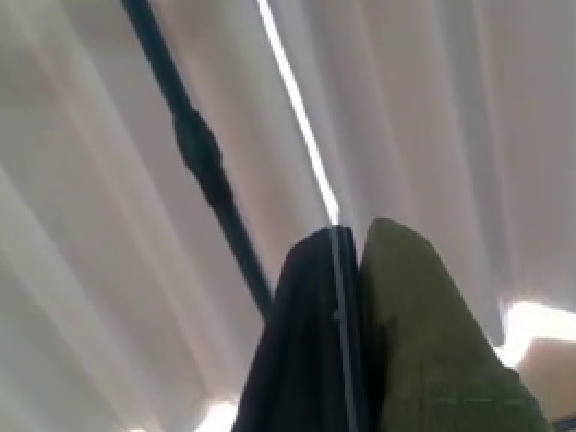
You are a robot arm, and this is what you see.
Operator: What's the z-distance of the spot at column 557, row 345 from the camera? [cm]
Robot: approx. 127.9 cm
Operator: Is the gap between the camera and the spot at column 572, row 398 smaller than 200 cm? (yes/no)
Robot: yes
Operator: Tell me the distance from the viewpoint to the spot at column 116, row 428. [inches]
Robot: approx. 52.9 in
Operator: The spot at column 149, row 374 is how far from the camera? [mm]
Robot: approx. 1226 mm
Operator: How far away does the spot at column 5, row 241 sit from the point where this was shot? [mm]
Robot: approx. 1034 mm
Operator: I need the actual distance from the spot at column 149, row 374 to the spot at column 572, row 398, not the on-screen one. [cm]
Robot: approx. 74.1 cm
